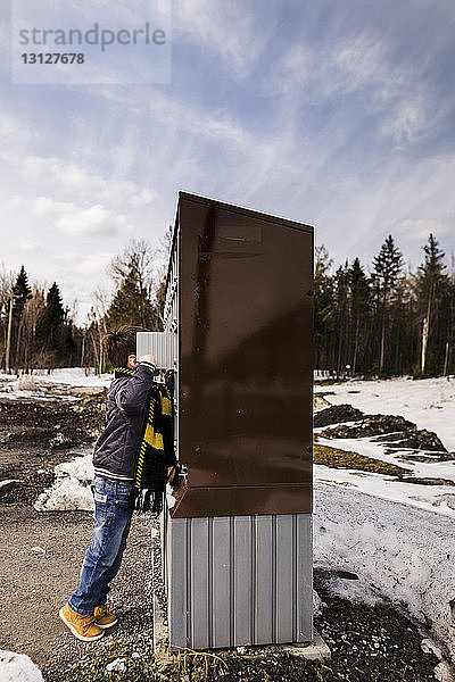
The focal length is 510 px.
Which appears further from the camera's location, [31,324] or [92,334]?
[92,334]

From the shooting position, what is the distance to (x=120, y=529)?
10.0 feet

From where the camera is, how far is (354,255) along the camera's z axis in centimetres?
4738

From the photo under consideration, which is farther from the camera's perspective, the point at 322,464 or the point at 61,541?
the point at 322,464

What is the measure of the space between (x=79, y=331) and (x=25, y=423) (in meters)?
42.1

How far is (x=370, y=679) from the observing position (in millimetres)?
2768

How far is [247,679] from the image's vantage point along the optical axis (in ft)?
8.65

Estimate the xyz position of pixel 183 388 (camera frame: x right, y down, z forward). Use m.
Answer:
(-0.24, 0.26, 2.79)

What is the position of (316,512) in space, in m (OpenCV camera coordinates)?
(0.94, 1.80, 5.34)

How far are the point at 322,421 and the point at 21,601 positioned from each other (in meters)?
13.1

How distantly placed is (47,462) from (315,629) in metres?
6.89

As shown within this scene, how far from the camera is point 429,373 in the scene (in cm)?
3078

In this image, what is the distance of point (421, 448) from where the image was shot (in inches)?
460

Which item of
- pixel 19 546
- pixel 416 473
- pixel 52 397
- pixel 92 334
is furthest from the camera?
pixel 92 334

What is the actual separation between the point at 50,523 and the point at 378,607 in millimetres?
3601

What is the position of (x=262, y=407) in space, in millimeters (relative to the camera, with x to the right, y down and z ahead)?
(198, 381, 2910)

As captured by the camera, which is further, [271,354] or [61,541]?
[61,541]

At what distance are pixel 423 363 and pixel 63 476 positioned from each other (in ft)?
98.9

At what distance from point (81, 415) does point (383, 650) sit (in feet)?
45.9

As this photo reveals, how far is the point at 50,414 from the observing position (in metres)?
16.1

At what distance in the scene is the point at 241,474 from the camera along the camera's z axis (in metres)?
2.87

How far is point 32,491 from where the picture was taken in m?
6.86

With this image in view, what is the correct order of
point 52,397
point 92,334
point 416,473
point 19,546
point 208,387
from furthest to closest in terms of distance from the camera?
point 92,334
point 52,397
point 416,473
point 19,546
point 208,387
